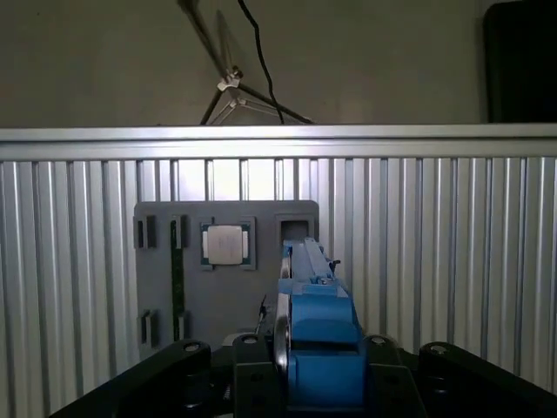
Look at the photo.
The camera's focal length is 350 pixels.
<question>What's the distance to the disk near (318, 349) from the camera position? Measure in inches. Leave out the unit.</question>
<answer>4.2</answer>
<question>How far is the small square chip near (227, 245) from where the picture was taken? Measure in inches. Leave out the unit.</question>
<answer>14.6</answer>
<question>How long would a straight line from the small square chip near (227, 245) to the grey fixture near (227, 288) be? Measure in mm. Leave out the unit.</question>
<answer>52</answer>
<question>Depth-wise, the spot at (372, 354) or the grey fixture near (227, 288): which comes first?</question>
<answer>spot at (372, 354)</answer>
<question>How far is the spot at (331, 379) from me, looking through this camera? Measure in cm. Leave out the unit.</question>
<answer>9.9</answer>
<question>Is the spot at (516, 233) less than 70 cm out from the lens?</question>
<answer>Yes</answer>
